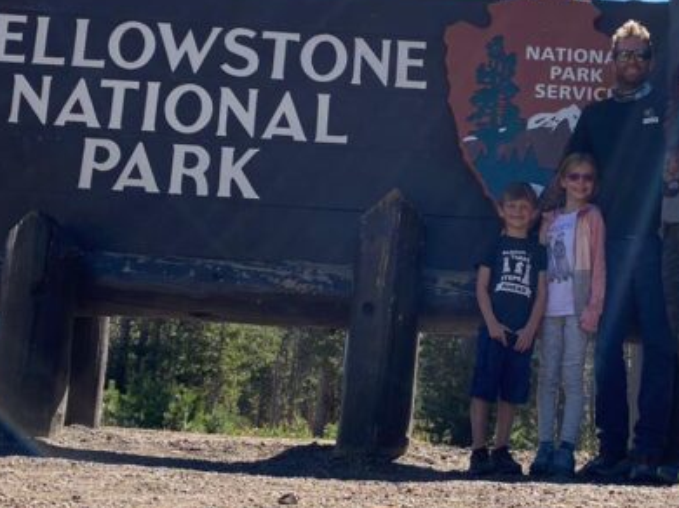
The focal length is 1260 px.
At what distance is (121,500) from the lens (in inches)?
161

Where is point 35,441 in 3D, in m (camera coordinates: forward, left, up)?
(7.11, 1.64, -1.01)

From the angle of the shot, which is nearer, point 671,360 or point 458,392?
point 671,360

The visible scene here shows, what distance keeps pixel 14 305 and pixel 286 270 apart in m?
1.49

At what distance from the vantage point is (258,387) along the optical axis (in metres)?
45.4

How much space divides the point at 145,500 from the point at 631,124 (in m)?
3.71

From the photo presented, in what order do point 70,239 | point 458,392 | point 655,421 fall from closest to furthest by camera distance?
1. point 655,421
2. point 70,239
3. point 458,392

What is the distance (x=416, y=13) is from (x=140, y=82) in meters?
1.65

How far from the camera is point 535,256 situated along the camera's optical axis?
258 inches

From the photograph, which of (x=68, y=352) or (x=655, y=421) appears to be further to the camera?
(x=68, y=352)

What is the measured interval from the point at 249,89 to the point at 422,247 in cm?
139

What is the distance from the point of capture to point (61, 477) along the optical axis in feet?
16.2

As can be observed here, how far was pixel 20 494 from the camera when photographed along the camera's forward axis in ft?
13.3

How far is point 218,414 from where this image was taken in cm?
1641

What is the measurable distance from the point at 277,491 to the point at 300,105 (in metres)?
3.13

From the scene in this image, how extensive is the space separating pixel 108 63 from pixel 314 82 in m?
1.19

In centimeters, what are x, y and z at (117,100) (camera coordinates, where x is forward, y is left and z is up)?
(737, 127, 89)

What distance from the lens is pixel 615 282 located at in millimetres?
6626

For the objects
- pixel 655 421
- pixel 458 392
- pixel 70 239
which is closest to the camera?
pixel 655 421

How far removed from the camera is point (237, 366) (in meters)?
31.8

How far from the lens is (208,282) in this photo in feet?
23.6

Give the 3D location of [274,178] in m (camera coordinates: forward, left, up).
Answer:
(7.24, 0.37, 0.43)
